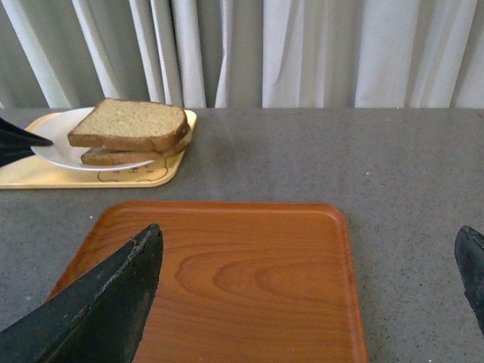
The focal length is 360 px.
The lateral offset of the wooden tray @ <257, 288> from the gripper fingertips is 3.2 centimetres left.
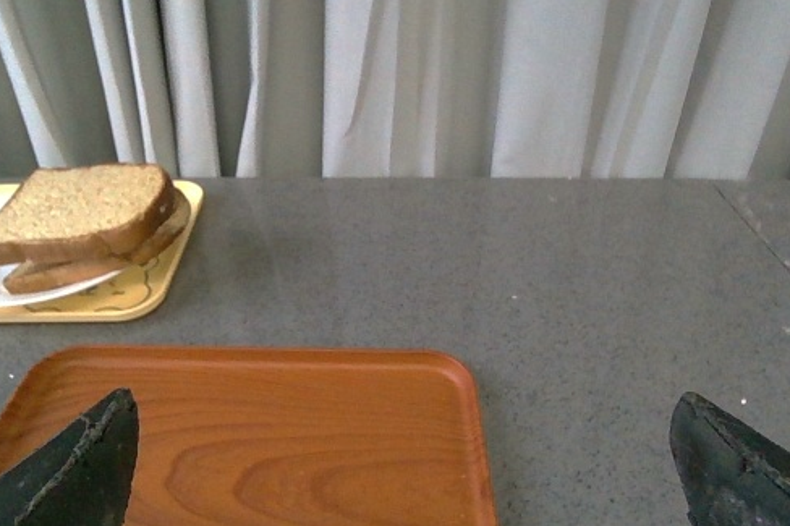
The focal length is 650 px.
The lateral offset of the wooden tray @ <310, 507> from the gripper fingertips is 3.2 centimetres left.
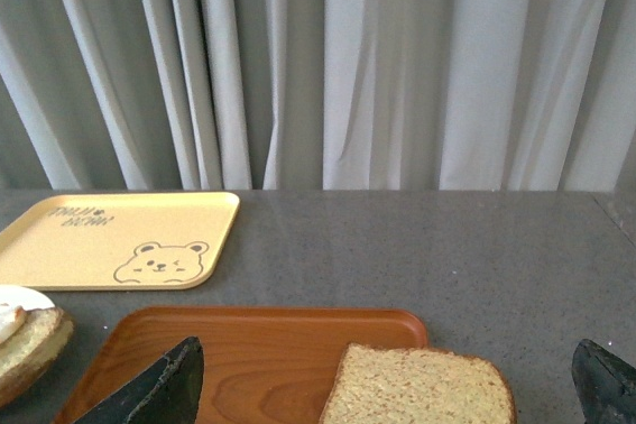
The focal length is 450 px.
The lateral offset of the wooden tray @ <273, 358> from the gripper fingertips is 8.2 centimetres left.
